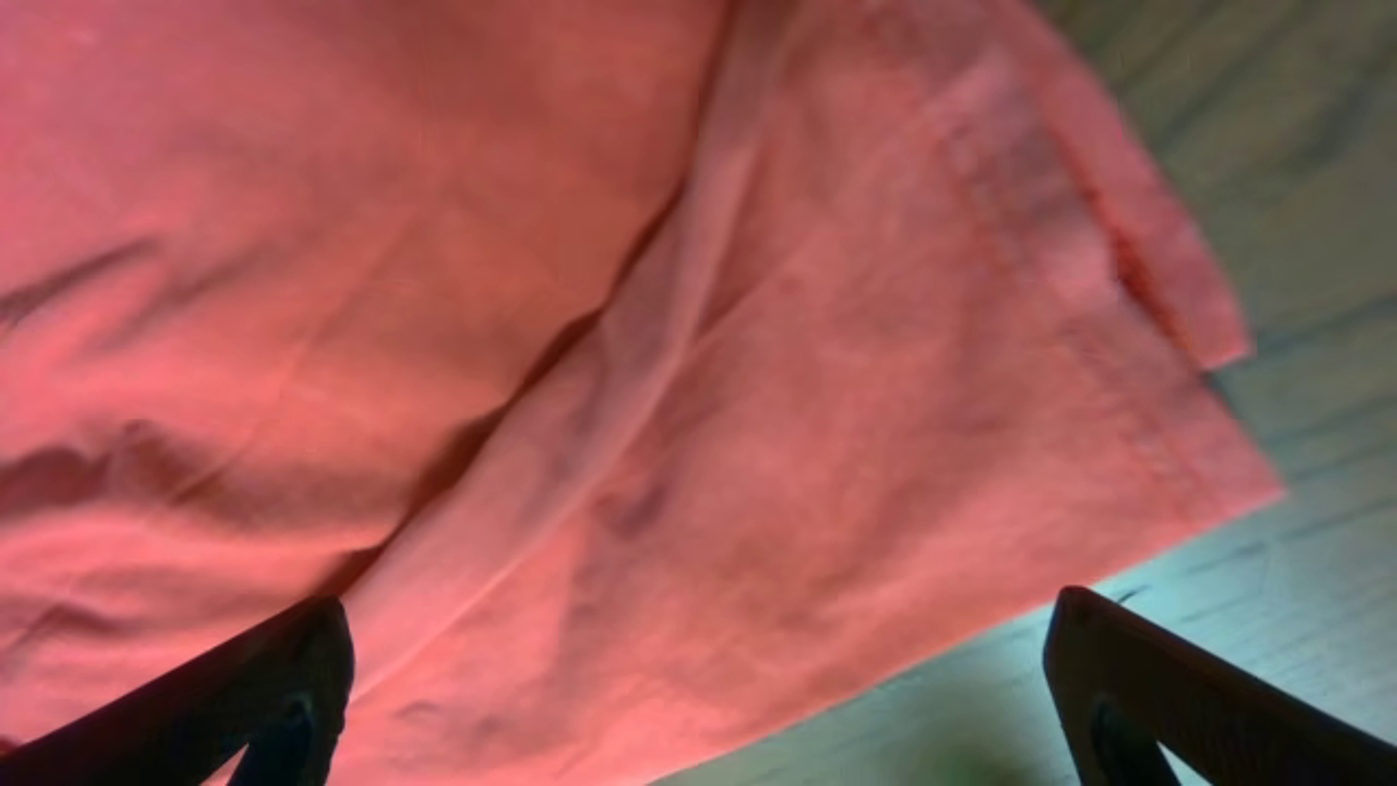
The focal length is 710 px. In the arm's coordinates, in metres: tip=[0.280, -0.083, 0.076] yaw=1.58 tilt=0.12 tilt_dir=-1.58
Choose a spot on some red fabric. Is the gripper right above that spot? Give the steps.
Red fabric: pixel (662, 511)
Going straight down, the gripper lands at: (734, 397)
Offset right in the picture: about -0.017 m
Offset up in the picture: about -0.033 m
Picture right, in the arm's axes = (cos(yaw), sin(yaw)) = (cos(1.58), sin(1.58)) = (-0.009, 1.000)
Picture up, in the arm's axes = (-sin(yaw), cos(yaw)) = (-1.000, -0.009)
Move = offset right * picture right + offset up * picture up = -0.017 * (-0.009, 1.000) + (-0.033) * (-1.000, -0.009) = (0.033, -0.017) m
Target = tip + move = (0.280, -0.083) + (0.033, -0.017) = (0.313, -0.100) m
Distance to move = sqrt(0.033^2 + (-0.017)^2) = 0.037 m
Lined up (within 0.02 m)? 0.037 >= 0.02, so no
